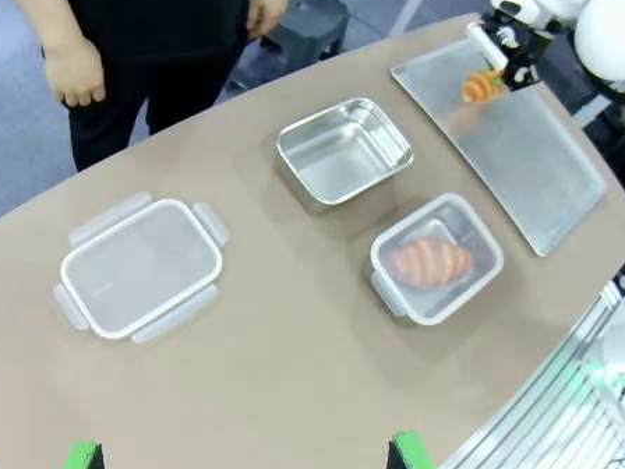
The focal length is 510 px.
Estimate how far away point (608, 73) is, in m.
0.465
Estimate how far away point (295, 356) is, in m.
0.628
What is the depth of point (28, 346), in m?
0.578
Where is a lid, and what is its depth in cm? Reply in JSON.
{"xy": [142, 267], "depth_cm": 62.2}
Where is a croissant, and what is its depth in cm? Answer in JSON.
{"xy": [428, 261], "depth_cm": 66.5}
